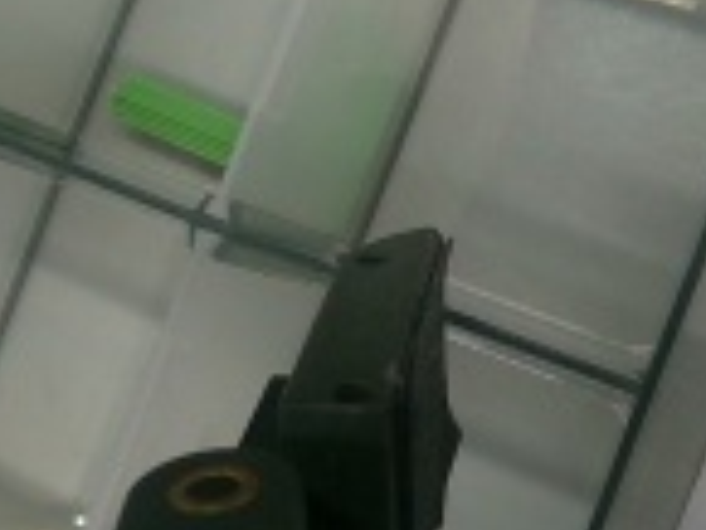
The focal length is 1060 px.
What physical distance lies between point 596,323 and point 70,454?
0.262 feet

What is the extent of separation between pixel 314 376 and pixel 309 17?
0.051 metres

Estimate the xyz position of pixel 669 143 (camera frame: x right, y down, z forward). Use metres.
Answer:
(0.043, -0.016, 0.139)

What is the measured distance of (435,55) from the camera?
151 millimetres

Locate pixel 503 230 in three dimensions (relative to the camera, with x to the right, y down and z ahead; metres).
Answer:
(0.021, -0.005, 0.145)

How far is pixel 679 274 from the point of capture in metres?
0.136

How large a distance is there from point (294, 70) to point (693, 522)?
0.076 metres

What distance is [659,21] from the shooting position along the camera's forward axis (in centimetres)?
14.1

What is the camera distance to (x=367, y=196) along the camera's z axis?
0.149 m

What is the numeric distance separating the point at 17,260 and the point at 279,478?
106 millimetres

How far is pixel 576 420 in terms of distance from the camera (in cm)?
13.9

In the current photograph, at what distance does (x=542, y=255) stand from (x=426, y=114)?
0.026 m

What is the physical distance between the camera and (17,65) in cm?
15.3

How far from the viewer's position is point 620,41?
143 millimetres

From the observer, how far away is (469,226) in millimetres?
146

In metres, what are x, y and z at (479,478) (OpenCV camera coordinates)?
(0.018, 0.029, 0.142)

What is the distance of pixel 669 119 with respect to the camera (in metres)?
0.139
